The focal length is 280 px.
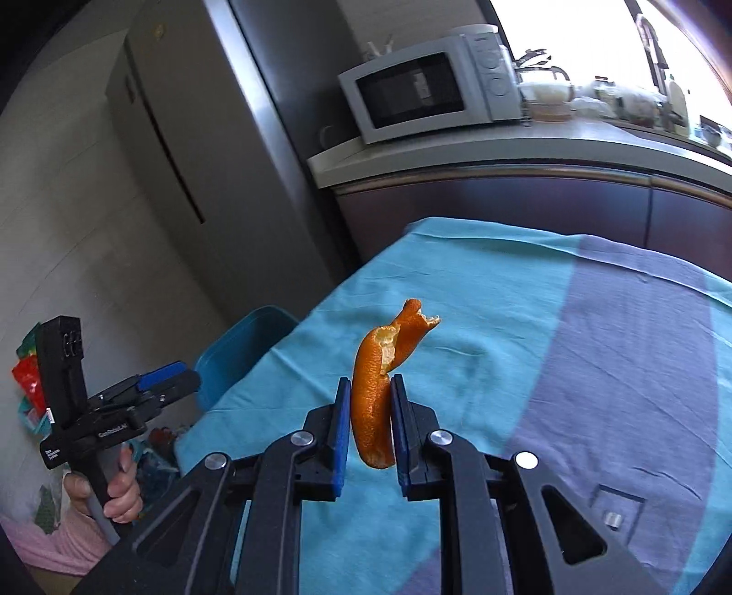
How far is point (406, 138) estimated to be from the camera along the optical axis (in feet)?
2.167

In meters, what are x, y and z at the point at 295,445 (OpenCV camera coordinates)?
(-0.022, 0.039, 0.076)

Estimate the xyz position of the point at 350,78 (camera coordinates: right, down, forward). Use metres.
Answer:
(-0.051, -0.669, 0.579)

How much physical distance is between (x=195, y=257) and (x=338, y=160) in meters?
0.850

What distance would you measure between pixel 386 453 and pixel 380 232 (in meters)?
0.644

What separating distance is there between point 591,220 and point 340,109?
76.3 cm

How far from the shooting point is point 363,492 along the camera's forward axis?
149 millimetres

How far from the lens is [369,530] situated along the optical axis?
0.423ft

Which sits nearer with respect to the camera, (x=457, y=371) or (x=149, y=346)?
(x=457, y=371)

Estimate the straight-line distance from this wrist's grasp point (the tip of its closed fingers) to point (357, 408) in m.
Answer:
0.019

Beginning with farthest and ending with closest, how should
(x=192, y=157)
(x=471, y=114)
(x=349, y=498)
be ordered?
(x=192, y=157)
(x=471, y=114)
(x=349, y=498)

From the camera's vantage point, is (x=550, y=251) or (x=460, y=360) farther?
(x=550, y=251)

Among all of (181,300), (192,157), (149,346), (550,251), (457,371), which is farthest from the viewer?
(181,300)

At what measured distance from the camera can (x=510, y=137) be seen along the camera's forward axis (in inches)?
15.57

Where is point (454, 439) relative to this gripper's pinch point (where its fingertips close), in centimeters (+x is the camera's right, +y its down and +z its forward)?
(2.6, 0.2, -5.0)

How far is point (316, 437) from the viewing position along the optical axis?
0.265 feet

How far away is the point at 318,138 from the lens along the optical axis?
0.649 meters

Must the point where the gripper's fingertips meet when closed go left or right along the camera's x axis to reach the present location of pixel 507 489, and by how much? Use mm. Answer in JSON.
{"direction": "right", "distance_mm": 40}

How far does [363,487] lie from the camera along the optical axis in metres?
0.153

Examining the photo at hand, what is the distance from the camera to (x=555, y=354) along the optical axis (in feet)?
0.562

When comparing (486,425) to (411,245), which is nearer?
(486,425)

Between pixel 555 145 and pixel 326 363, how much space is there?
20.58 inches

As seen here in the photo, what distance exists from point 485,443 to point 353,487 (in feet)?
0.284

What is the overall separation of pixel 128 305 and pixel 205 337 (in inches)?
19.32

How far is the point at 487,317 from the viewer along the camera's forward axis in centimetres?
22.2

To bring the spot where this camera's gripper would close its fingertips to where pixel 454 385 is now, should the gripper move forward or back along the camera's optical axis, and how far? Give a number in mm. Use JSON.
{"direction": "forward", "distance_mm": 58}

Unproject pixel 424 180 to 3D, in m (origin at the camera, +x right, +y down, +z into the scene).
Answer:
(0.117, -0.286, 0.535)
